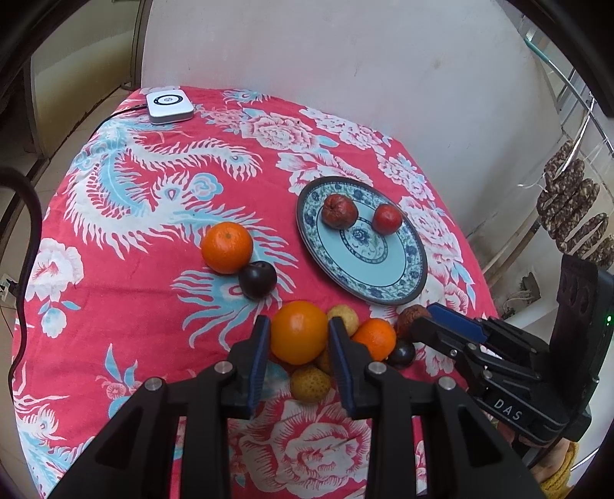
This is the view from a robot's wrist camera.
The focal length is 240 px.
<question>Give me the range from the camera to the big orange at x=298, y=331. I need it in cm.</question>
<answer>Around 11.8 centimetres.</answer>
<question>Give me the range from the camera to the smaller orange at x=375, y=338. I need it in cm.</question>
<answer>Around 13.9 centimetres.</answer>
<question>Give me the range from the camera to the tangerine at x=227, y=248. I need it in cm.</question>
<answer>Around 14.0 centimetres.</answer>
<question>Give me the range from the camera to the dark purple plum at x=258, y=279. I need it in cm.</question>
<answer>Around 14.3 centimetres.</answer>
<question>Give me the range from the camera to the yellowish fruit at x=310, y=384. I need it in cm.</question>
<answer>Around 12.1 centimetres.</answer>
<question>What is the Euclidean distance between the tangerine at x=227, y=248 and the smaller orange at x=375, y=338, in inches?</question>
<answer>Around 4.3 inches.</answer>
